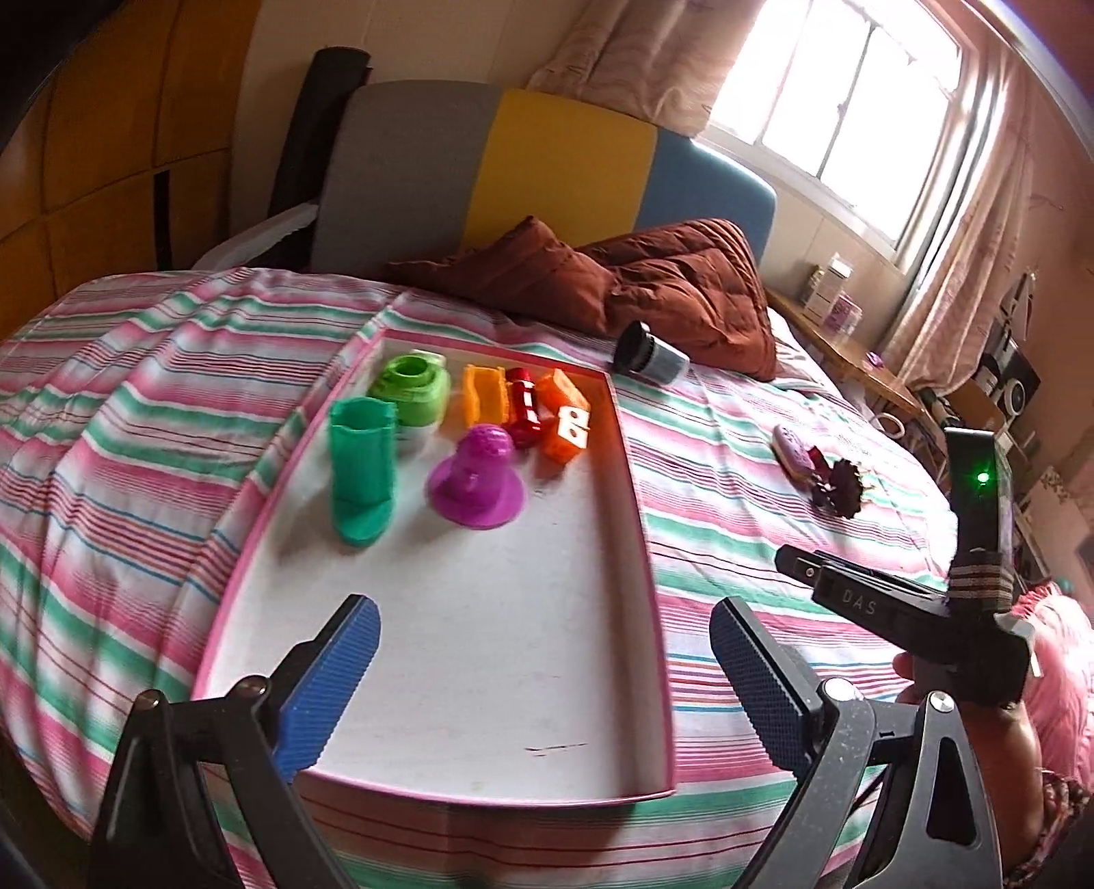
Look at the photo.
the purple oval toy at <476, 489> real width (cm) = 5
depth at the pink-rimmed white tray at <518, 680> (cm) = 17
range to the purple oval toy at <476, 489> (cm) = 23
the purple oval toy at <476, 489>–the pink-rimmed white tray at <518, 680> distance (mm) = 103
